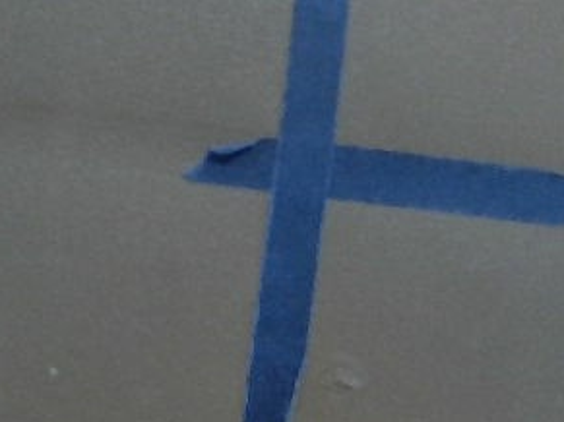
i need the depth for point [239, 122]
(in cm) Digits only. 16.2
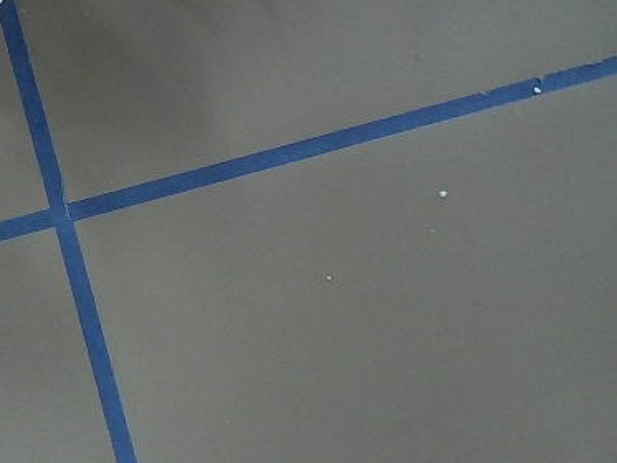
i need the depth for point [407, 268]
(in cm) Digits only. 41.5
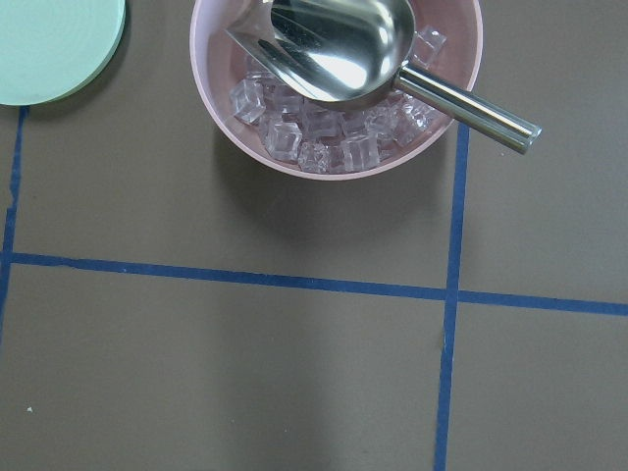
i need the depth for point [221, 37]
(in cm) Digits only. 35.0
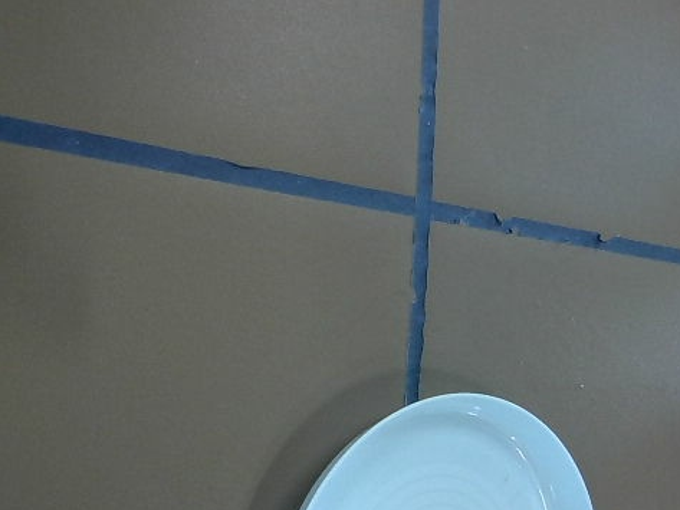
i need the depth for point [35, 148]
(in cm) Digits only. 25.1
